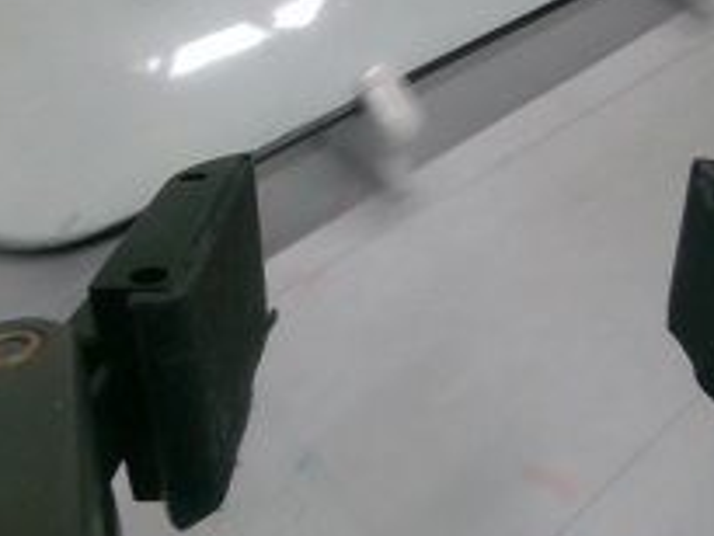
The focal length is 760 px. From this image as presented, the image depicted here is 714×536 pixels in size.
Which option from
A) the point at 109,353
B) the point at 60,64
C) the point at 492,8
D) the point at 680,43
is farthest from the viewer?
the point at 680,43

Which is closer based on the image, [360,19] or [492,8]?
[360,19]

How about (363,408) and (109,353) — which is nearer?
(109,353)

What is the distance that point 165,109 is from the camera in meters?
0.185

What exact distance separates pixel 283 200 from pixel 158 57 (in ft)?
0.187

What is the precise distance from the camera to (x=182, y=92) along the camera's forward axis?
0.613ft

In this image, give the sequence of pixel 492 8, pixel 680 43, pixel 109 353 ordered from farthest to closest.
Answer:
1. pixel 680 43
2. pixel 492 8
3. pixel 109 353

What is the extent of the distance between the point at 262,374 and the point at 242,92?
71 millimetres

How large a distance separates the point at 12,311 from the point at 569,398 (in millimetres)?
143

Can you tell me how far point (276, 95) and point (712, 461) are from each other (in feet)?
0.470

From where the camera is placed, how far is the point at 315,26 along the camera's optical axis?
204 millimetres

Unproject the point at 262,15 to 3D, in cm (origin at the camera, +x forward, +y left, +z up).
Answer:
(19.8, 2.4, 6.5)

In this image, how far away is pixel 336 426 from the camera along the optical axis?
181 millimetres

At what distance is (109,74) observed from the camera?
0.180m

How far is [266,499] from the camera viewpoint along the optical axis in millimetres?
170

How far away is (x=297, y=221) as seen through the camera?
0.725ft

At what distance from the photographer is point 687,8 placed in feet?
0.991

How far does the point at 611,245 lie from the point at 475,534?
100mm

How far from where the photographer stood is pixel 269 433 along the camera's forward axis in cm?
18.0

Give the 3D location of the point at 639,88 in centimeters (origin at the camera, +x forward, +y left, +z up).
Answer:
(26.8, -10.3, 6.5)

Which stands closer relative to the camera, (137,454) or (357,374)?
(137,454)

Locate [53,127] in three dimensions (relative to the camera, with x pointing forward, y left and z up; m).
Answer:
(0.174, 0.066, 0.031)

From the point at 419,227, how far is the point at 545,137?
0.202ft
